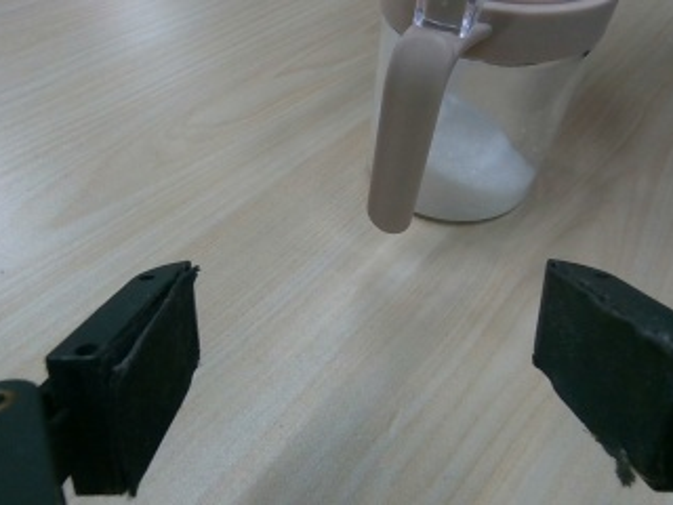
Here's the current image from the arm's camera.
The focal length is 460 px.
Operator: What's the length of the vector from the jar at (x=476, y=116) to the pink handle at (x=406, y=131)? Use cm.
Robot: ~4.0cm
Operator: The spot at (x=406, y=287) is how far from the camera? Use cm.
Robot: Roughly 18.2cm.
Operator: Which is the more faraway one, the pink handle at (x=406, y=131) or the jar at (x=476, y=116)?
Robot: The jar, it's more distant.
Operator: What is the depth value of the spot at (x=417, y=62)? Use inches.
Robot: It's roughly 5.0in from the lens.
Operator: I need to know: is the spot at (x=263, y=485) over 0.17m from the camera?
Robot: No.
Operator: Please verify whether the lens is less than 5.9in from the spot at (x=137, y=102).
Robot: No.
